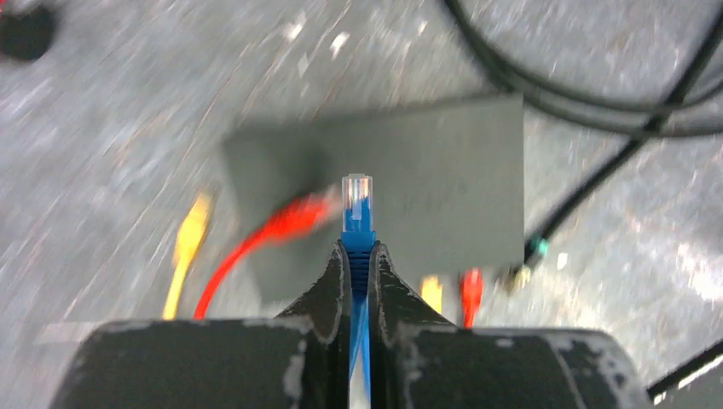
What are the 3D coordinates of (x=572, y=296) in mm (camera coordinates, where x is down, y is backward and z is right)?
(65, -264, 147)

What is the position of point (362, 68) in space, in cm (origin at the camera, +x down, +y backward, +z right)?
(-7.6, -20.3, -0.3)

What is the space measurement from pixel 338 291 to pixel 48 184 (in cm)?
20.5

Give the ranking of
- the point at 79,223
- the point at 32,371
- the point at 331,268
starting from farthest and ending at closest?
the point at 32,371
the point at 79,223
the point at 331,268

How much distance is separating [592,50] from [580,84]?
0.020 meters

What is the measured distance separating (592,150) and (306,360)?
251mm

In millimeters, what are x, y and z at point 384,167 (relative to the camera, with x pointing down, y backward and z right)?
(-21, -196, 9)

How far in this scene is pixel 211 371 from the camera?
31mm

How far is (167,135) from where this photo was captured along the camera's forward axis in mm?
202

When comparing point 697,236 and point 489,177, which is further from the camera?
point 697,236

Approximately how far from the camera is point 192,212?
0.681ft

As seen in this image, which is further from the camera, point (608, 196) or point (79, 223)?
point (608, 196)

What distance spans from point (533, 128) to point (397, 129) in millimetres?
92

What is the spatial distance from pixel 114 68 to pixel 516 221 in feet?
0.766

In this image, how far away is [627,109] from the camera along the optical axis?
0.223 metres

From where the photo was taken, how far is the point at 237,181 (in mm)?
189

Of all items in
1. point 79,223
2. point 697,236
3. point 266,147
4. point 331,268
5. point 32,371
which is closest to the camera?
point 331,268

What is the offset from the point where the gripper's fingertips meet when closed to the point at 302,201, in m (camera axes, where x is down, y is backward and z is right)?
(-0.021, -0.047, -0.033)

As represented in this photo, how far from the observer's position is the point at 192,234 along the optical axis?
20.6 centimetres

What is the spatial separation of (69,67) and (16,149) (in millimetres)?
54

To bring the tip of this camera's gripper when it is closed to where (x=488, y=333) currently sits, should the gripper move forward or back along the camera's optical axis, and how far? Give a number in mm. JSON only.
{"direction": "back", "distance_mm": 116}

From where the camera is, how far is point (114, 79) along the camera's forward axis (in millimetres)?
191

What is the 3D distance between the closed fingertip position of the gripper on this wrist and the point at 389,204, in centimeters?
5.8

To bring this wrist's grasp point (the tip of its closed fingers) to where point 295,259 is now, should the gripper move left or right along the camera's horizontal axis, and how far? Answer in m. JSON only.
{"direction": "left", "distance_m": 0.038}

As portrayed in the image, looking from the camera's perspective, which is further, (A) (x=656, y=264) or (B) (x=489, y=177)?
(A) (x=656, y=264)

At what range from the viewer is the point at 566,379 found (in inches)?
1.20

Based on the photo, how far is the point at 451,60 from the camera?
0.207 meters
